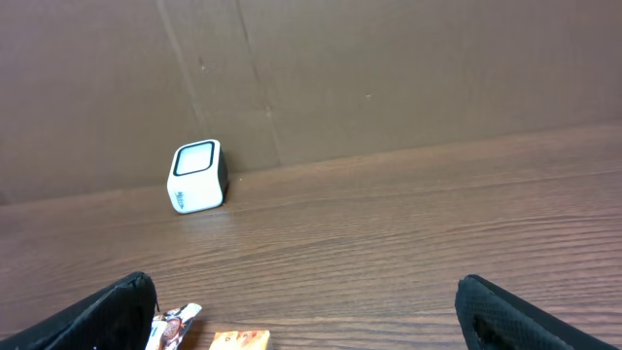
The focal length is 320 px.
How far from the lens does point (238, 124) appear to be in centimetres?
63.4

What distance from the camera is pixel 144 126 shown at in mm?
662

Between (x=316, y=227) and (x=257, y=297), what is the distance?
0.433 ft

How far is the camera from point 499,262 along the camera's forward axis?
0.322 meters

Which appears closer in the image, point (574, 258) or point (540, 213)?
point (574, 258)

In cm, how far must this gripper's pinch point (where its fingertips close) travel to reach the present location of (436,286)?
26.2

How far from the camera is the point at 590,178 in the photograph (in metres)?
0.416

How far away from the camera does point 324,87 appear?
0.580 metres

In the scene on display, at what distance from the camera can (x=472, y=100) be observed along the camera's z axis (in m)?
0.559

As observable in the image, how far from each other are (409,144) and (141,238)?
504 millimetres

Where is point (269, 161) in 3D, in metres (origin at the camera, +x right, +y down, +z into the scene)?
(-0.081, -0.025, 0.663)

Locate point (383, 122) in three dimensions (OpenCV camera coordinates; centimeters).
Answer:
(14.2, -9.6, 59.7)

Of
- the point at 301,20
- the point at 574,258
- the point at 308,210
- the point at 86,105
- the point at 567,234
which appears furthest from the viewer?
the point at 86,105

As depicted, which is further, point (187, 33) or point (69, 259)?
point (187, 33)

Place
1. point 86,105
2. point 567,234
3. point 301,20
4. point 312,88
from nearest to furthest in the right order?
point 567,234 < point 301,20 < point 312,88 < point 86,105

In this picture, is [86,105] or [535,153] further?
[86,105]

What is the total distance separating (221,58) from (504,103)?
517 mm

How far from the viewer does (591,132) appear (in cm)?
52.6

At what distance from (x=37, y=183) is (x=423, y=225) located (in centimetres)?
89.4

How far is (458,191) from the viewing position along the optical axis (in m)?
0.451

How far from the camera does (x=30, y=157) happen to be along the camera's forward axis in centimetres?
73.7

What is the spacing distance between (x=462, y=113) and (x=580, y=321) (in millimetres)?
397

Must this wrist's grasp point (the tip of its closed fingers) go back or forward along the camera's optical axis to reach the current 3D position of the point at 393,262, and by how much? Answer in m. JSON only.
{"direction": "forward", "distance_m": 0.257}

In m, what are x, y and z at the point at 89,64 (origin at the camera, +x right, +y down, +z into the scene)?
(-0.431, -0.215, 0.616)

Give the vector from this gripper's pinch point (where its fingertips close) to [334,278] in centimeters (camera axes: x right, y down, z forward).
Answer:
(3.0, 8.1, 25.3)

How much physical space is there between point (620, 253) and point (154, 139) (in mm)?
748

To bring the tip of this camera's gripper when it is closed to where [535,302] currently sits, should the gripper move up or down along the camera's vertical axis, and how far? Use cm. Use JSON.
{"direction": "down", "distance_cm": 7.8}
